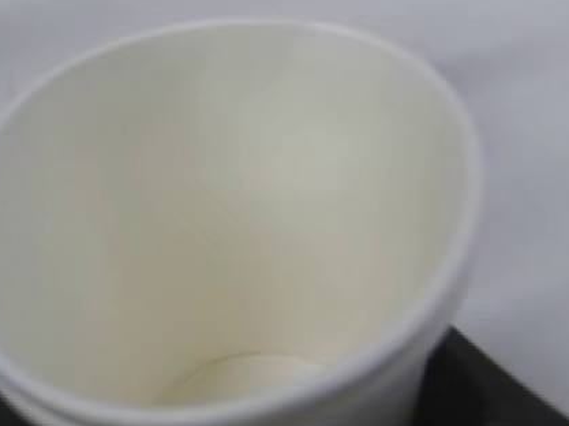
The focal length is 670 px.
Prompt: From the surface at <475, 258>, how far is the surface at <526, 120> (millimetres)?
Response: Estimated: 90 mm.

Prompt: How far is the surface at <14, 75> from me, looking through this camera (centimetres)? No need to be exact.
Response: It's roughly 37 cm from the lens.

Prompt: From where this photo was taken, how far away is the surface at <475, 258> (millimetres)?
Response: About 248 mm from the camera.

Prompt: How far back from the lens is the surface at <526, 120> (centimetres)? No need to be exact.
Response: 31 cm.

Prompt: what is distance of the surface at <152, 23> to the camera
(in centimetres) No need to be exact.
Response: Roughly 40 cm.

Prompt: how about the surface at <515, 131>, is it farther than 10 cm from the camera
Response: Yes

